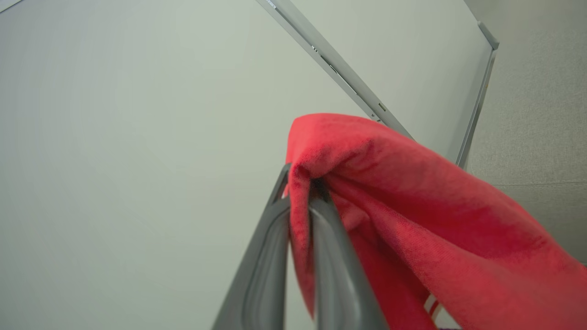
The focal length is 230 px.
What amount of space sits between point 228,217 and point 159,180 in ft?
0.50

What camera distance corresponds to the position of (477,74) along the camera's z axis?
1.05 metres

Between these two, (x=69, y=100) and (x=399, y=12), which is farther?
(x=399, y=12)

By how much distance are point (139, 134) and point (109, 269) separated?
24.3 cm

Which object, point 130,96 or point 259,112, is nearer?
point 130,96

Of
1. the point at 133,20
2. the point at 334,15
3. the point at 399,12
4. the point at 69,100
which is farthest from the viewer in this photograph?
the point at 399,12

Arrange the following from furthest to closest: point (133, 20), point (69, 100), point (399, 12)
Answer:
point (399, 12) > point (133, 20) > point (69, 100)

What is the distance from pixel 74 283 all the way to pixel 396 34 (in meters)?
1.11

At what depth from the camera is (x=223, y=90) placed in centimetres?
49.8

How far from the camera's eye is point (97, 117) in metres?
0.38

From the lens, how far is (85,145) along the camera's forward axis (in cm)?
36.9

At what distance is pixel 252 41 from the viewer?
1.799 ft

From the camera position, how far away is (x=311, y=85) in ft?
2.04

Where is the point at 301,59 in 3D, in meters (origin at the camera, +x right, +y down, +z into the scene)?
(0.021, -0.270, 0.614)

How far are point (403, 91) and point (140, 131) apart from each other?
80.3cm

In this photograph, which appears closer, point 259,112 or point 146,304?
point 146,304

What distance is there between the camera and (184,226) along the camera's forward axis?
429mm

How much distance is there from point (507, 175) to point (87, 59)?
82.7cm

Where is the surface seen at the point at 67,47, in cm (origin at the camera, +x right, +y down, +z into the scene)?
(-40.4, -19.4, 36.9)

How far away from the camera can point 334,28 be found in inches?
26.98

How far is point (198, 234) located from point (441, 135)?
2.982ft

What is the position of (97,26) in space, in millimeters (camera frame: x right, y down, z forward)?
(-370, -245, 394)

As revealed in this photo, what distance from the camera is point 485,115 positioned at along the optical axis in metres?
0.56
